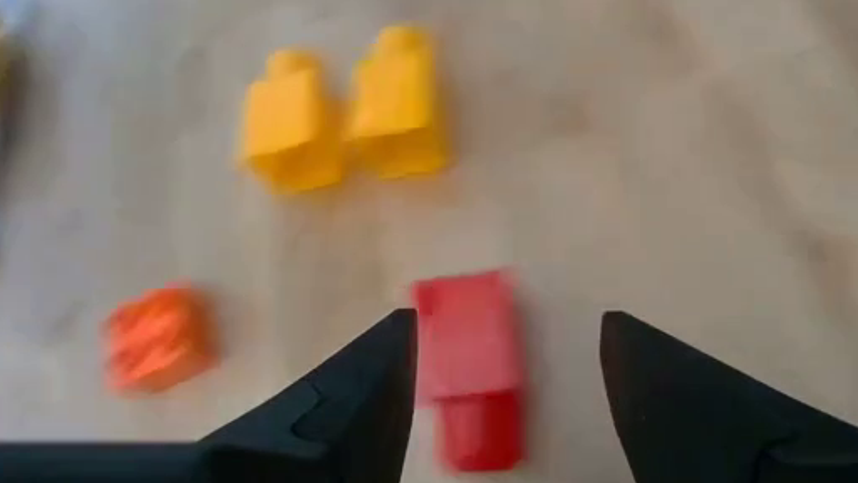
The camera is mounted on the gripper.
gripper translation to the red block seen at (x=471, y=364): 8 millimeters to the left, 31 millimeters down and 41 millimeters forward.
